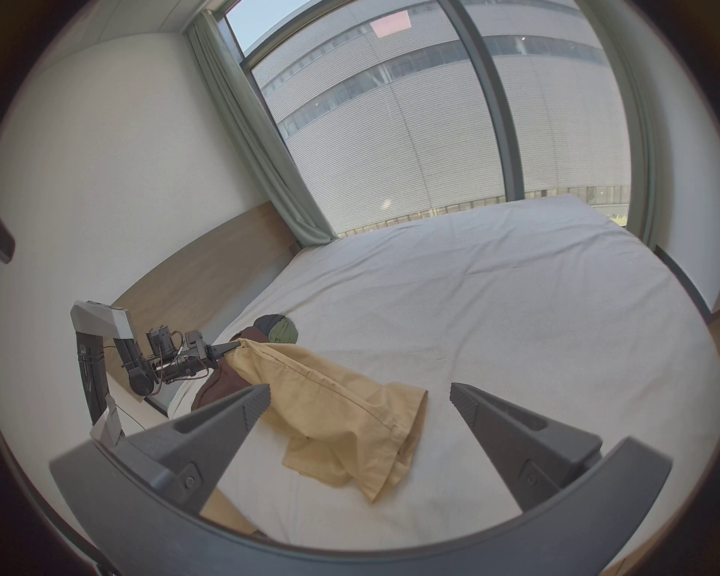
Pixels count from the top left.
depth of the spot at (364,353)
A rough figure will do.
49 cm

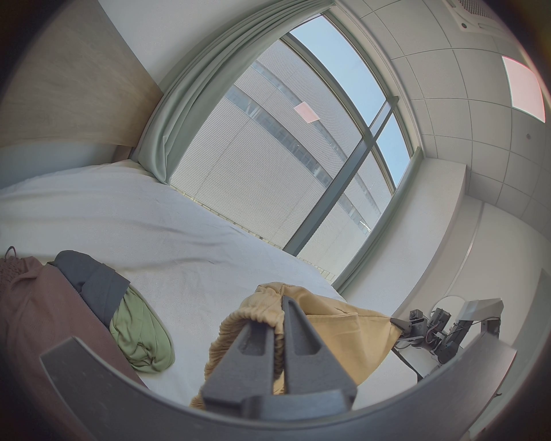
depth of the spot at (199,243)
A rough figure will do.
57 cm

